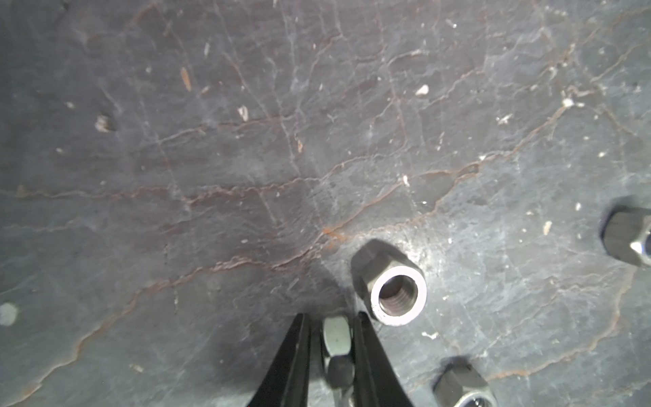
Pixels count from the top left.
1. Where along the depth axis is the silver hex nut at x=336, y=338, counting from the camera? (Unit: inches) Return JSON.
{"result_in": 3.4}
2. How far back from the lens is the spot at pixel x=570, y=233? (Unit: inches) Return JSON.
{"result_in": 4.5}
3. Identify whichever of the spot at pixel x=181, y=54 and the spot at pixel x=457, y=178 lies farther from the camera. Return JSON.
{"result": "spot at pixel x=457, y=178"}
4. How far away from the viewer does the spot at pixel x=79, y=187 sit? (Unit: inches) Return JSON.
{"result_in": 3.1}
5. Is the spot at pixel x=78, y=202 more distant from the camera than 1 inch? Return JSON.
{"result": true}
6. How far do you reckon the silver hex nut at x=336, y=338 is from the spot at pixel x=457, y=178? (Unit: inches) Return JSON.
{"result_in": 3.2}
